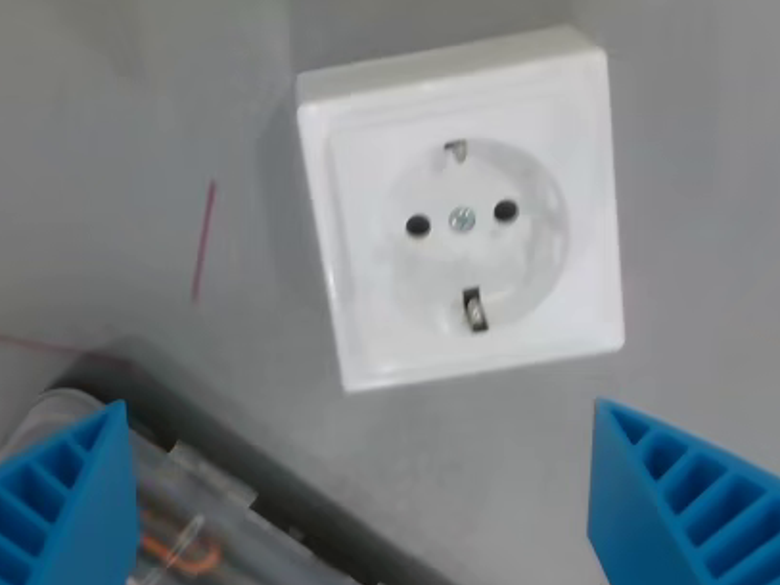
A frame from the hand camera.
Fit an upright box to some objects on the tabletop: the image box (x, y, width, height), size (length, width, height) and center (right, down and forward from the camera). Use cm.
- white power socket: [297, 27, 326, 364]; [6.3, 6.0, 4.9]; [1.4, -2.0, 26.2] cm

